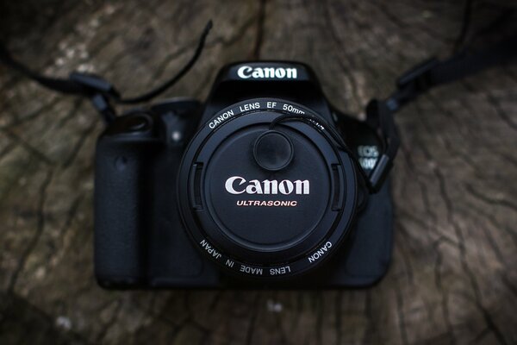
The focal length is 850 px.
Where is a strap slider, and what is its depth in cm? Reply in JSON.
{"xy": [94, 84], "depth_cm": 40.6}
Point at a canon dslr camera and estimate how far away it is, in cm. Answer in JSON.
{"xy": [245, 188], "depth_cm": 35.2}
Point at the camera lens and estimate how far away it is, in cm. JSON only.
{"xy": [266, 190], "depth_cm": 35.0}
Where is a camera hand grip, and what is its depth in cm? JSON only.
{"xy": [122, 209], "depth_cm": 37.3}
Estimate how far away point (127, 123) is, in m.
0.377
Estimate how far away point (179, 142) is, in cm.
38.5
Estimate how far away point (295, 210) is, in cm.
35.3
